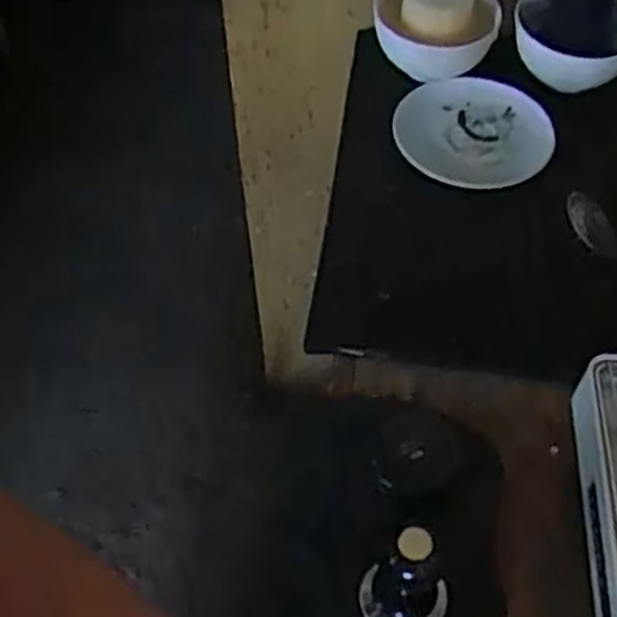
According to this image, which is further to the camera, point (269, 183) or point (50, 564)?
point (269, 183)

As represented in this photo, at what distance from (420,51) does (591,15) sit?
19.2cm

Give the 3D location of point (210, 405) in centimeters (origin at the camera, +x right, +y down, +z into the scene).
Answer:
(-17.1, 16.9, 154.1)

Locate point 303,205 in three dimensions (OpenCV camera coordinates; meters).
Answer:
(-0.007, -0.146, 1.230)

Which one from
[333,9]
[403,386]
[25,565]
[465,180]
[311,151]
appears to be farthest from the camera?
[311,151]

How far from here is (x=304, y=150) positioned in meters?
1.172

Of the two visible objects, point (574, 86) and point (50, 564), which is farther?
point (574, 86)

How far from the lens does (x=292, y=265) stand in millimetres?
1355

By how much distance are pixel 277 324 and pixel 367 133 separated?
606 mm

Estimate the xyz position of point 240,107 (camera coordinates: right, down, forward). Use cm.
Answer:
(-8.9, -26.4, 114.8)

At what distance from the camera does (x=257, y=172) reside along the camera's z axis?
1208mm

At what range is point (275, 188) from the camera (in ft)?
4.047

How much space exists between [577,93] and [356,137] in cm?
24.4

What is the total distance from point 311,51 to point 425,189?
14.37 inches

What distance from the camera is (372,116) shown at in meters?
0.900

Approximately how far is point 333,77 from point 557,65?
1.056 feet

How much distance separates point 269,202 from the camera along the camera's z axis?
4.174ft

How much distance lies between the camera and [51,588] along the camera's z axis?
266 millimetres

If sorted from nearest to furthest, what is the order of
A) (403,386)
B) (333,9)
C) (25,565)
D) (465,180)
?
(25,565) < (403,386) < (465,180) < (333,9)

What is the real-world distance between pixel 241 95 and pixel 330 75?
0.117 m

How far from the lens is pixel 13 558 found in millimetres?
279

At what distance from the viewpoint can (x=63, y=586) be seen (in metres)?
0.267

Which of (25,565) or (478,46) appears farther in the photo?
(478,46)
